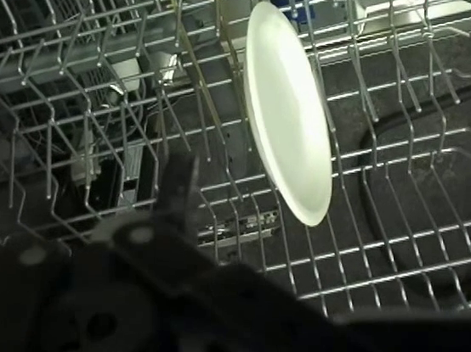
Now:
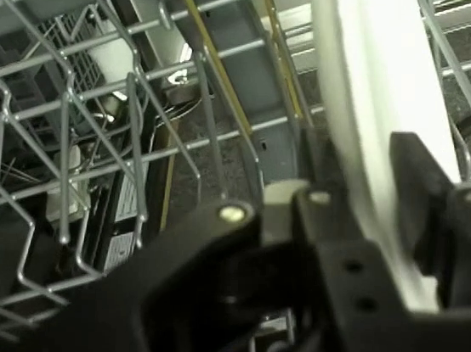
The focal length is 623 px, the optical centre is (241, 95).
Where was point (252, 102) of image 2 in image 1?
[223, 110]
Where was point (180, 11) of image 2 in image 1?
[188, 62]
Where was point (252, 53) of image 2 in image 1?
[225, 85]
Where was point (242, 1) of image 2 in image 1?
[222, 58]
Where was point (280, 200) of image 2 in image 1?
moved
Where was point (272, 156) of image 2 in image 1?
[232, 141]
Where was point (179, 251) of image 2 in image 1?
on the gripper
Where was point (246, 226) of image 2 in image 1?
on the gripper
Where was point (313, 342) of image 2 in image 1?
on the gripper
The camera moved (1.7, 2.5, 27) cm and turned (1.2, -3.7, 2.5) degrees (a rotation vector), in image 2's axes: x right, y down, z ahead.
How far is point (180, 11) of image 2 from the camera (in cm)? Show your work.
In image 1: (188, 62)
Lens distortion: small
Corrected for the turn = (188, 62) rotated by (-1.2, 3.7, -2.5) degrees = (227, 77)
Disparity in y = 77 - 11 = 66 px
Pixels from centre = 77 - 95 = -18 px
Depth = (focal length · move down - pixels from centre · move ahead) / disparity = (623 · 2.5 - (-18) · 27) / 66 = (1557.5 - (-486)) / 66 = 2043.5 / 66 = 31.0 cm
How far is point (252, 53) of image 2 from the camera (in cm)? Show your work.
In image 1: (225, 85)
Lens distortion: small
Corrected for the turn = (225, 85) rotated by (-1.2, 3.7, -2.5) degrees = (265, 98)
Disparity in y = 98 - 53 = 45 px
Pixels from centre = 98 - 95 = 3 px
Depth = (focal length · move down - pixels from centre · move ahead) / disparity = (623 · 2.5 - 3 · 27) / 45 = (1557.5 - 81) / 45 = 1476.5 / 45 = 32.8 cm
